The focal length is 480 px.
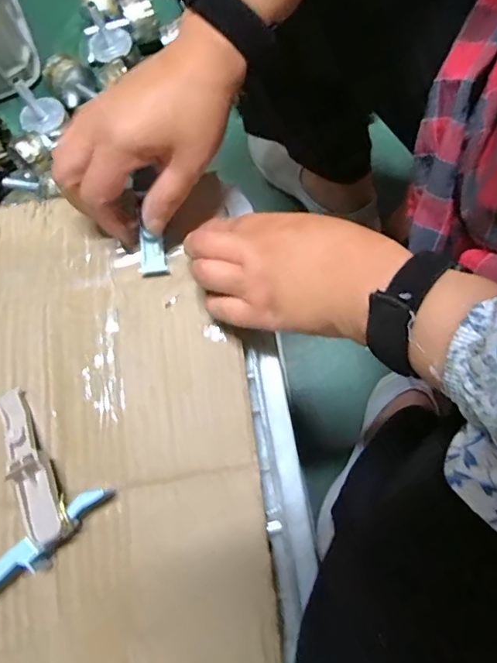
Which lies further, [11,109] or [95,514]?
[11,109]

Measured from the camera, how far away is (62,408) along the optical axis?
1.088 ft

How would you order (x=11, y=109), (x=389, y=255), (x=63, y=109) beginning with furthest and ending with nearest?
(x=11, y=109) → (x=63, y=109) → (x=389, y=255)

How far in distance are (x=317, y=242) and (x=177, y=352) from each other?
127mm

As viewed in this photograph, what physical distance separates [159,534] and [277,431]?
0.098 metres

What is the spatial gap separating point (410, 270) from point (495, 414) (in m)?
0.087

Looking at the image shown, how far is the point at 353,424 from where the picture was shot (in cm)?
57.9

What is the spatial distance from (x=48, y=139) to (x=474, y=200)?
0.610 meters

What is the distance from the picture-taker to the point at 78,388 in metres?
0.335

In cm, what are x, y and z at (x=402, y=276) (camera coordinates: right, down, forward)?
(8.1, -2.7, 24.2)

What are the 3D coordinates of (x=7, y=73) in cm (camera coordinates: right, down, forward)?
(-35.3, -38.3, 76.4)

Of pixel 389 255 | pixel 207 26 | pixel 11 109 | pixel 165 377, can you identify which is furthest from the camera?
pixel 11 109

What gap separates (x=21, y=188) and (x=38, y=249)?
1.221 ft

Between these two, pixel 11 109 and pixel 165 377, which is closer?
pixel 165 377

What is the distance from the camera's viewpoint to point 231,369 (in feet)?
1.092

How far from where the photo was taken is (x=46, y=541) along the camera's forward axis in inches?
11.14

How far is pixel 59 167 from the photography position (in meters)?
0.317

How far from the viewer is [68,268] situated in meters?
0.362

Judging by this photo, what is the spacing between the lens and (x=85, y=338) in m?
0.345

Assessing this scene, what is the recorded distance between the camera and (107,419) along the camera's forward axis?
1.060 ft

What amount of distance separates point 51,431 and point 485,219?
309mm

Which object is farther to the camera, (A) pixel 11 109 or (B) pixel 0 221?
(A) pixel 11 109

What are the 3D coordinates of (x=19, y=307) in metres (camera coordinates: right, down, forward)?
(-0.158, -0.015, 0.357)
